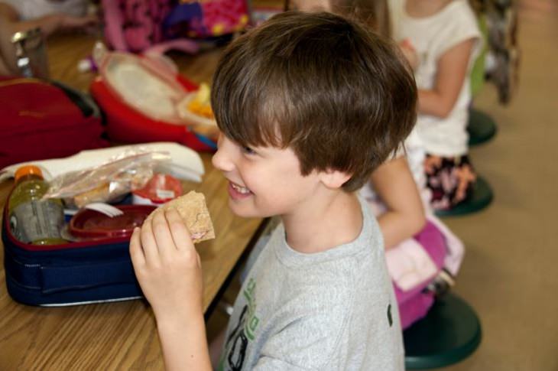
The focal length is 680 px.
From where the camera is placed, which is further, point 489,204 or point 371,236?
point 489,204

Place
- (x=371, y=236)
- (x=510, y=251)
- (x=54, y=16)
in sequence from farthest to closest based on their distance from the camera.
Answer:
(x=510, y=251), (x=54, y=16), (x=371, y=236)

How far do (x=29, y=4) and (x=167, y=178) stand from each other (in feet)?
3.87

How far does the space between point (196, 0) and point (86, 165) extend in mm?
924

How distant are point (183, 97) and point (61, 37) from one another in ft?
2.29

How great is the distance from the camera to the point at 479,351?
78.5 inches

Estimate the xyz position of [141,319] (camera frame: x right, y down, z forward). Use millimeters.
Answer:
(-198, 192, 967)

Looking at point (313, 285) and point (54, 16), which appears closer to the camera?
point (313, 285)

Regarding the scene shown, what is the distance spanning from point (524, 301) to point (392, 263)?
0.89m

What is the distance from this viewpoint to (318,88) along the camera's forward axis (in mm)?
874

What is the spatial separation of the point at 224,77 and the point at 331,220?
27 centimetres

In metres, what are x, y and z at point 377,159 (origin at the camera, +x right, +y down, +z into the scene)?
(0.15, -0.04, 1.00)

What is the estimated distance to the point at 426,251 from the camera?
1587mm

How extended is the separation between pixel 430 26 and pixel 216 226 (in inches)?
52.5

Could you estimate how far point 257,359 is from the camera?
40.9 inches

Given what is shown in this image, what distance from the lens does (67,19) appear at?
207 centimetres

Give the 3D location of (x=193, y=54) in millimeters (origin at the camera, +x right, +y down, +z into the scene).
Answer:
(-253, -389, 2008)

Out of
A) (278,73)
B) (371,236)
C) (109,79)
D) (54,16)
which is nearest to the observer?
(278,73)

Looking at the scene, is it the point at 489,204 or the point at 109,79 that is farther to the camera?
the point at 489,204

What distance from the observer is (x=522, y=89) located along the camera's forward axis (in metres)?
3.94

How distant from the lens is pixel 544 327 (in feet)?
6.87

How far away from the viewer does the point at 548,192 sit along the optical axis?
2900 mm

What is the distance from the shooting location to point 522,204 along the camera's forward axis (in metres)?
2.81
